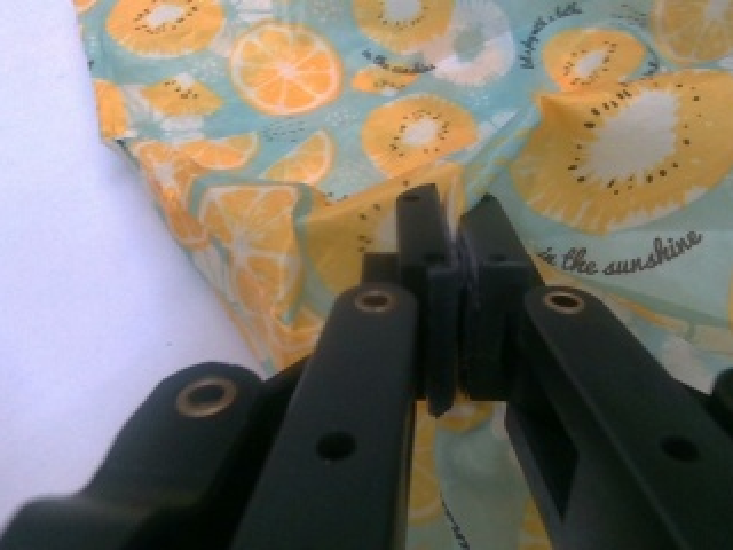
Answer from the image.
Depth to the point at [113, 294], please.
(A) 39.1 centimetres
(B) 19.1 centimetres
B
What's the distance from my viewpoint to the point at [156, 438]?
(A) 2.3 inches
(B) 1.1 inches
A
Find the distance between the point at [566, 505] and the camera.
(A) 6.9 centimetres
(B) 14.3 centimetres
A
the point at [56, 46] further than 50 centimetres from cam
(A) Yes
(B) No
B
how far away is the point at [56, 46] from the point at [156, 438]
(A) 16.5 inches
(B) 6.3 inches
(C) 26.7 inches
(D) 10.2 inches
D
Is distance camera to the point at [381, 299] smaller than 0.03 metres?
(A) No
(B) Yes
A
